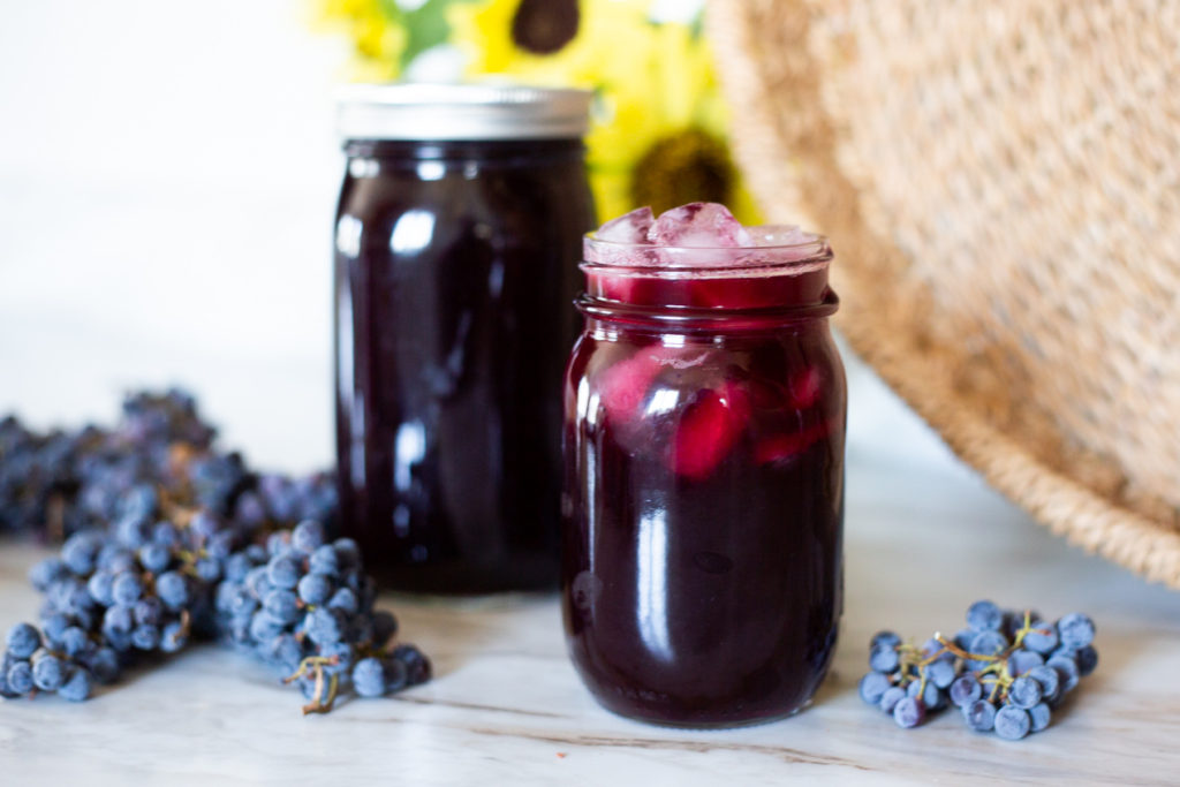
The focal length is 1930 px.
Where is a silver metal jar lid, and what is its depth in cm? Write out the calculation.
Location: (461, 111)
Opposite edges: (337, 111), (587, 111)
Span in the image = 587 - 337 = 250 px
Physical span: about 8.2 cm
Distance from the camera = focal length * physical span / span in the image = 1930 * 8.2 / 250 = 63.3 cm
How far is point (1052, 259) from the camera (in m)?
0.66
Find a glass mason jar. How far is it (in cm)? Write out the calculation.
Location: (458, 328)
Opposite edges: (447, 590), (464, 88)
Span in the image = sqrt((464 - 447)^2 + (590 - 88)^2) = 502 px
Physical span: about 16.9 cm
Distance from the camera = focal length * physical span / span in the image = 1930 * 16.9 / 502 = 65.0 cm
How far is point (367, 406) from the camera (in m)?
0.66
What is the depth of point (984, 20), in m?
0.66
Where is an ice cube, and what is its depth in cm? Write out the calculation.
Location: (698, 228)
Opposite edges: (651, 226), (748, 233)
Span in the image = sqrt((748 - 651)^2 + (233 - 226)^2) = 97 px
Physical span: about 2.8 cm
Distance from the camera = focal length * physical span / span in the image = 1930 * 2.8 / 97 = 55.7 cm
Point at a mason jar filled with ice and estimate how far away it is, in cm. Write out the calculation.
Location: (704, 469)
Opposite edges: (701, 724), (704, 203)
Span in the image = sqrt((704 - 701)^2 + (724 - 203)^2) = 521 px
Physical span: about 14.8 cm
Distance from the camera = focal length * physical span / span in the image = 1930 * 14.8 / 521 = 54.8 cm
